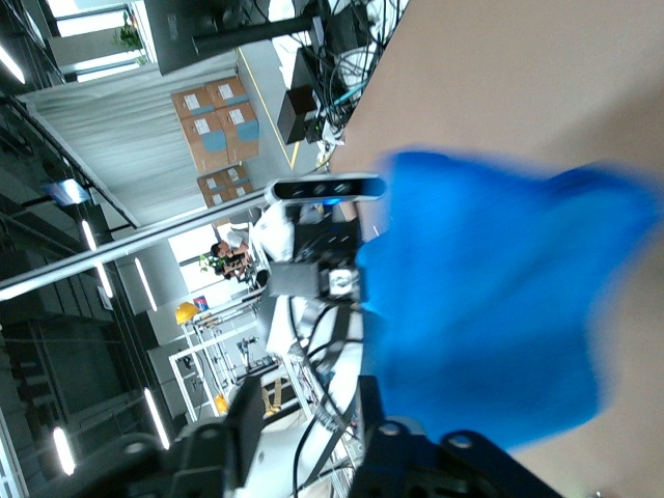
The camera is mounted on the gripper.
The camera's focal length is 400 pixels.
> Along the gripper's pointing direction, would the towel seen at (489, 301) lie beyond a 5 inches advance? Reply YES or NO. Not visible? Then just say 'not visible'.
NO
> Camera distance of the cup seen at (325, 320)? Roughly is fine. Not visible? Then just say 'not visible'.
not visible
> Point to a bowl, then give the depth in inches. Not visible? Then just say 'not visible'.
not visible
